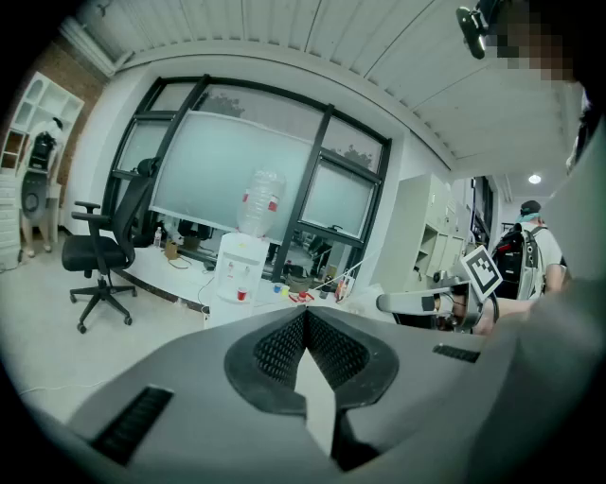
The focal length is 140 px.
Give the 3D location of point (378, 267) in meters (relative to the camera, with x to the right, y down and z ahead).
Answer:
(0.783, 0.292, 1.387)

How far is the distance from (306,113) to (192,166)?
4.965ft

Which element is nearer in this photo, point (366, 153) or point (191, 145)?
point (191, 145)

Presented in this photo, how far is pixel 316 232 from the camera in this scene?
61.55 inches

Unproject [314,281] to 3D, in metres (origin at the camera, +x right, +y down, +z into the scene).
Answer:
(0.140, 0.518, 1.754)

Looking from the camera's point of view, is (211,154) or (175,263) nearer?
(175,263)

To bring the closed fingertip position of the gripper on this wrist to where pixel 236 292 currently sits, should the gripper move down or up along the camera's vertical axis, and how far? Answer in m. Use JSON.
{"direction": "down", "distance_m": 0.311}

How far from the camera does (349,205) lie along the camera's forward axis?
1.671 metres

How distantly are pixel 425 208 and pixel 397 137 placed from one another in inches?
49.29

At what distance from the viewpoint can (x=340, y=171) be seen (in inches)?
62.72

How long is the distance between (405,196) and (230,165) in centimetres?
188.9

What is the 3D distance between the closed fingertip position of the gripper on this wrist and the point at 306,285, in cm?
138.9

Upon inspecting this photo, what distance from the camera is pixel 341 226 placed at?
167.6cm

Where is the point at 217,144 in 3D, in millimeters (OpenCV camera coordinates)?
(-982, -1098, 1295)

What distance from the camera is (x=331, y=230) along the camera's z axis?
5.274ft

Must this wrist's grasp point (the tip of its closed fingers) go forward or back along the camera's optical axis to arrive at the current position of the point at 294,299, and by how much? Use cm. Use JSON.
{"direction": "forward", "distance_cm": 98.5}

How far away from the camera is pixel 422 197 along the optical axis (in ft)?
3.426

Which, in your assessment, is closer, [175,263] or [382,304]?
[382,304]

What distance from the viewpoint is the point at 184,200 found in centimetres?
130.1

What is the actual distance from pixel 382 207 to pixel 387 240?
1.525 feet

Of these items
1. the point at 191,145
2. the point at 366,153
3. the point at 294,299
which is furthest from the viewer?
the point at 366,153

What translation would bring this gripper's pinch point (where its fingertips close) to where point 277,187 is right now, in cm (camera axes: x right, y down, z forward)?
(-18.1, -40.8, 80.6)

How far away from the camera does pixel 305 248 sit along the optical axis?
167.8 centimetres

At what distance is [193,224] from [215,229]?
0.286m

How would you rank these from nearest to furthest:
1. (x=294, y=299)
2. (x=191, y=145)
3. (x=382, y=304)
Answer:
(x=382, y=304), (x=294, y=299), (x=191, y=145)

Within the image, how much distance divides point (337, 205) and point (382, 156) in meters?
1.040

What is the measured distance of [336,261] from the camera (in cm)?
186.1
